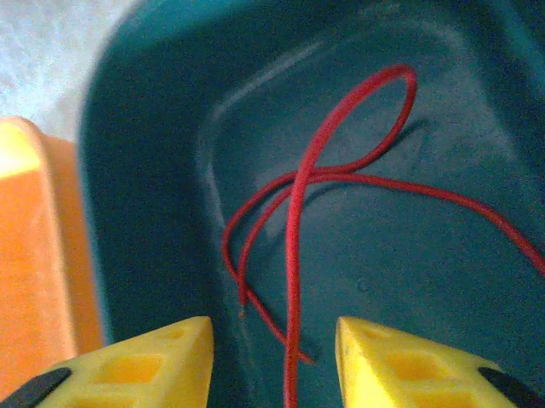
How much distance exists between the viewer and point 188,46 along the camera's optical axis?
0.138 meters

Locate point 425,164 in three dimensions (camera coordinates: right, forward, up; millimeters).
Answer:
(59, 128, 17)

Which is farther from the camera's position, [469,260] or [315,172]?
[315,172]

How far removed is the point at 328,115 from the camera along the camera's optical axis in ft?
0.481

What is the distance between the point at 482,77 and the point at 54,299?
30.5 centimetres

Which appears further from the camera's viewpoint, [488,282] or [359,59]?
[359,59]

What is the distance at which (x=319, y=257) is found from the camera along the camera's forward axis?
0.149m

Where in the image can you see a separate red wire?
[341,174]

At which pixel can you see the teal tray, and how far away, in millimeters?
(145, 127), 155 millimeters

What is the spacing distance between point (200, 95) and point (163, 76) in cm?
2.2

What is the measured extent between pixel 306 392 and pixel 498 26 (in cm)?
15.7

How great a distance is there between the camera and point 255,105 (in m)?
0.167

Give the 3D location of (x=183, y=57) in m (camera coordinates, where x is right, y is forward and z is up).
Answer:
(-0.038, 0.142, 0.064)

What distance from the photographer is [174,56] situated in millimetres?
141

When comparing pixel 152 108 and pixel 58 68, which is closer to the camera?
pixel 152 108

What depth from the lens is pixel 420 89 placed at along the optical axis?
0.129 metres

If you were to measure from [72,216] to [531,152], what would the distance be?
18.3 cm

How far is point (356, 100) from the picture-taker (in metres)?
0.138

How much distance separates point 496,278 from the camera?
116 millimetres
